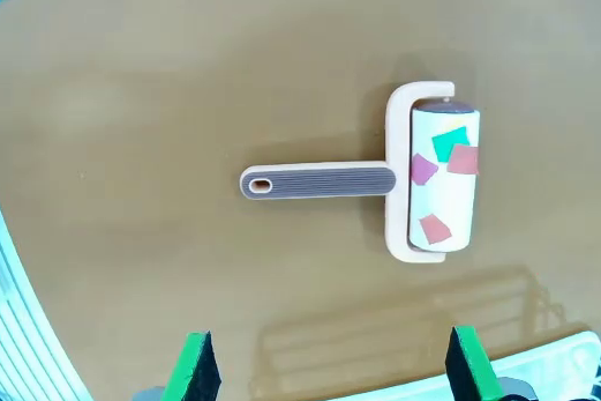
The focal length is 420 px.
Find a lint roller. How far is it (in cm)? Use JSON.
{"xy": [427, 173], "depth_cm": 27.7}
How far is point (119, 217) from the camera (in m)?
0.31
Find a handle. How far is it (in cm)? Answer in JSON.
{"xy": [286, 182], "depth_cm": 29.2}
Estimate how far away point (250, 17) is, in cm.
26.7
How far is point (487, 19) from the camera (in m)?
0.28
